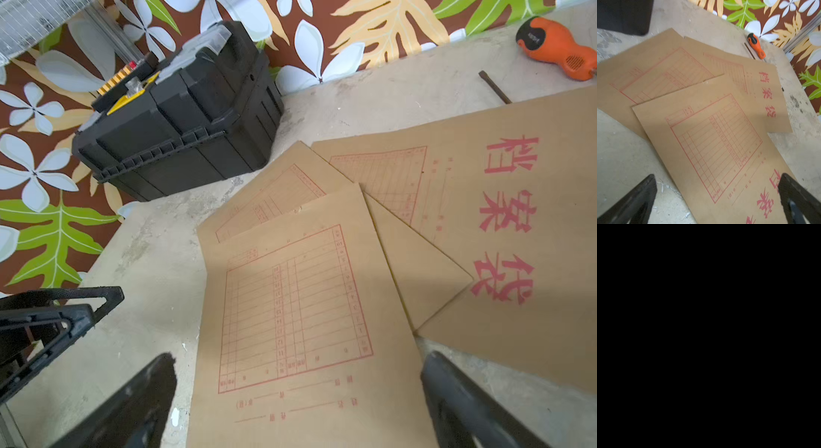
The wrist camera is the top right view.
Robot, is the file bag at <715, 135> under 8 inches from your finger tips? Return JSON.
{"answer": true}

